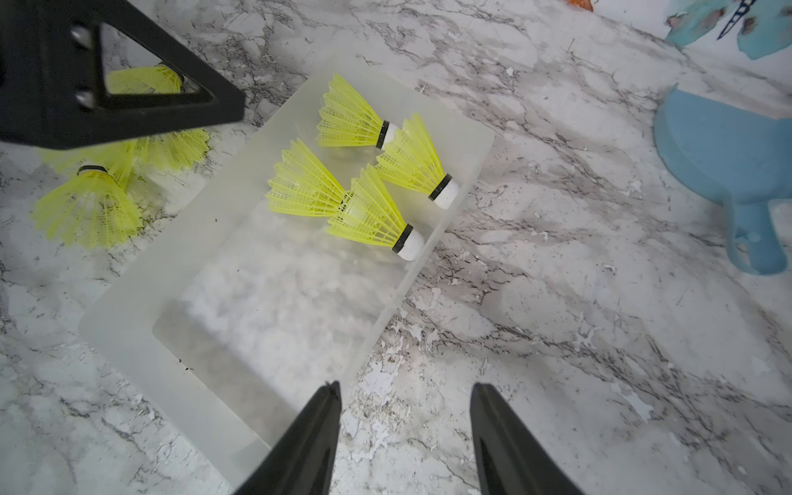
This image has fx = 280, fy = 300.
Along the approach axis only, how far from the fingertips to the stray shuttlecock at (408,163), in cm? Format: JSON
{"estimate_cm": 17.4}

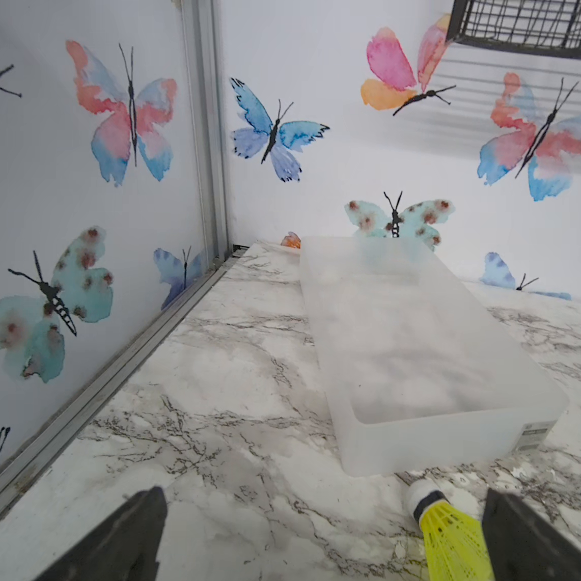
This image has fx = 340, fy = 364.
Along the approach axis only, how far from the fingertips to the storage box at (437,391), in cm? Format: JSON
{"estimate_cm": 19.6}

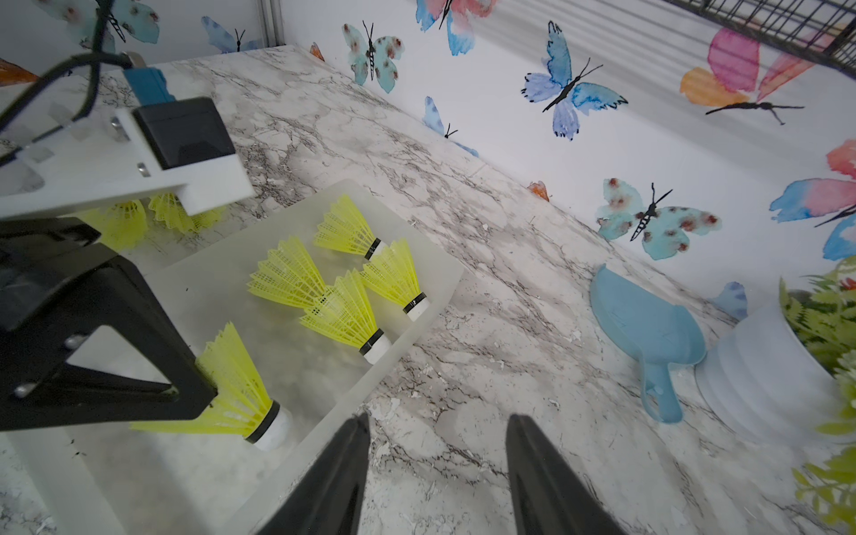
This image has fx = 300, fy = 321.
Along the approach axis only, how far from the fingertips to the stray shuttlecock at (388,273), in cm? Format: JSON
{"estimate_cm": 18.8}

